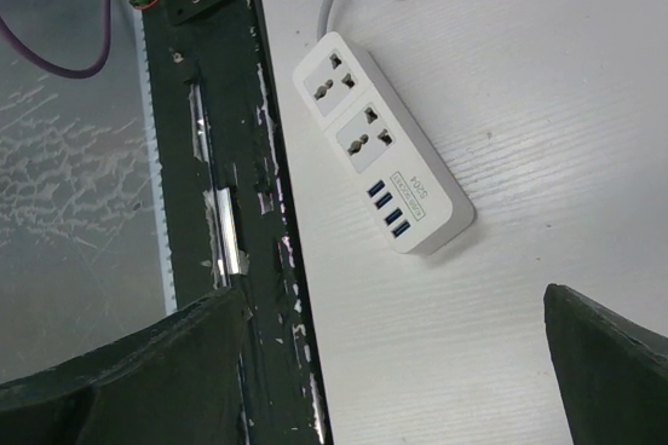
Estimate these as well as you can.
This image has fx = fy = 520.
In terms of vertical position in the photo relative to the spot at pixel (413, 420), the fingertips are further up.
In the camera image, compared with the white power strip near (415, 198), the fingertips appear lower.
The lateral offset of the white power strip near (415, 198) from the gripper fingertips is 13 mm right.
